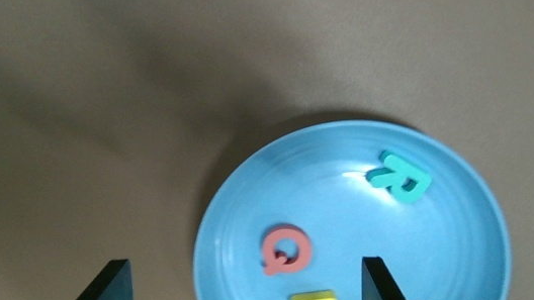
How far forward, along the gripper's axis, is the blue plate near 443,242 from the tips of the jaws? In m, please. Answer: About 0.090 metres, forward only.
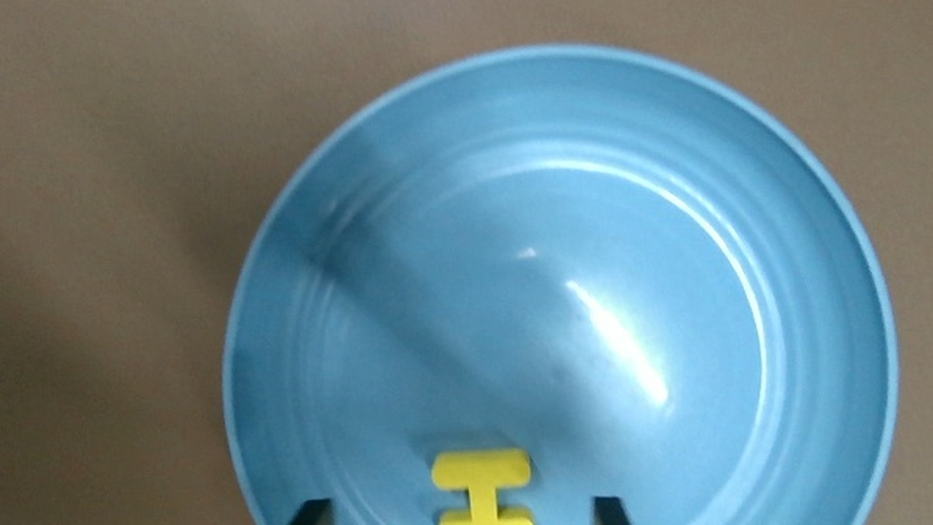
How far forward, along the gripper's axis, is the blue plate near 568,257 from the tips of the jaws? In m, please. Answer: About 0.038 metres, forward only.
